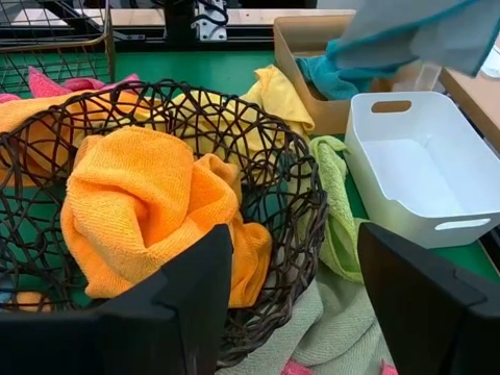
Operator: When the cloth at (329, 339) is dragged toward the photo's centre, which side of it leads, right or left?
(A) right
(B) left
Robot: B
Operator: If the cloth at (329, 339) swapped spots with whatever lies at the centre of the frame, would the cloth at (329, 339) head left or right?
(A) right
(B) left
Robot: B
